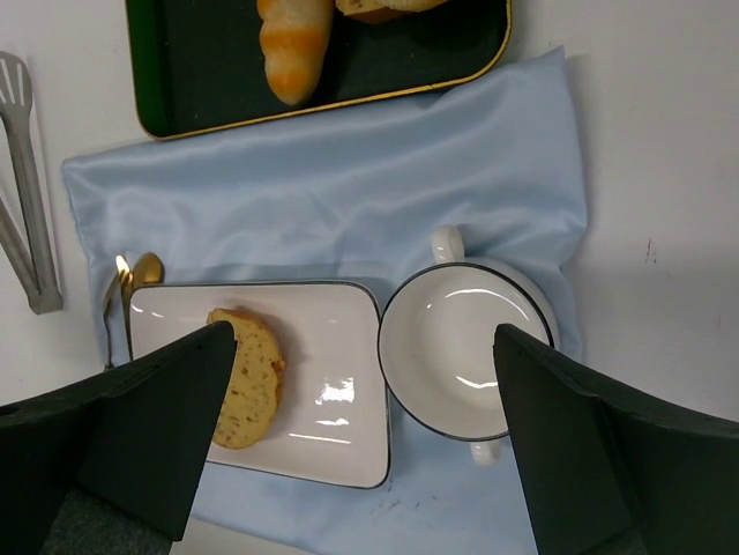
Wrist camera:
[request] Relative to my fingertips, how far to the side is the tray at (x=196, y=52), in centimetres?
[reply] 15.1 centimetres left
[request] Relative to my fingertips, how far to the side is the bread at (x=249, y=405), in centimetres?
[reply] 9.7 centimetres left
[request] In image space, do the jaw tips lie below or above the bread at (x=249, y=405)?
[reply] above
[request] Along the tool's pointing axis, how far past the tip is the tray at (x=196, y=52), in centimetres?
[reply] approximately 30.6 centimetres
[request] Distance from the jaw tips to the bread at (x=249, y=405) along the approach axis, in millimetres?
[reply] approximately 68 millimetres
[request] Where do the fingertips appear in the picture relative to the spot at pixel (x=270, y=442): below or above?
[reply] above
